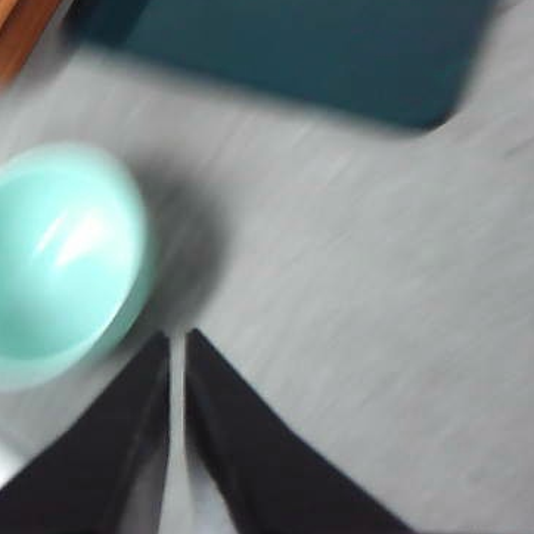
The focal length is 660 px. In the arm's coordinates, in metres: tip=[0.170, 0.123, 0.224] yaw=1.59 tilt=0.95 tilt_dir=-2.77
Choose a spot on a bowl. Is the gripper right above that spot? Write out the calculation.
Bowl: pixel (42, 261)
Going straight down, the gripper lands at: (380, 471)
Error right in the picture ≈ -0.175 m
Error up in the picture ≈ 0.118 m
Picture right, in the arm's axes = (cos(yaw), sin(yaw)) = (cos(1.59), sin(1.59)) = (-0.019, 1.000)
Picture up, in the arm's axes = (-sin(yaw), cos(yaw)) = (-1.000, -0.019)
Move = error right × picture right + error up × picture up = -0.175 × (-0.019, 1.000) + 0.118 × (-1.000, -0.019) = (-0.115, -0.177) m
Goal = tip + move = (0.170, 0.123) + (-0.115, -0.177) = (0.055, -0.054) m
Length of the move = √((-0.115)² + (-0.177)²) = 0.211 m
Lined up (within 0.02 m)? 0.211 ≥ 0.02, so no
